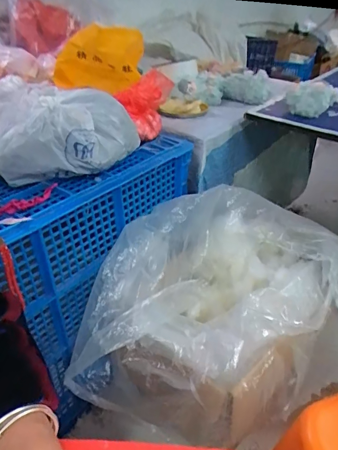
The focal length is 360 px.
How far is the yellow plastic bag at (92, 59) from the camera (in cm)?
80.1
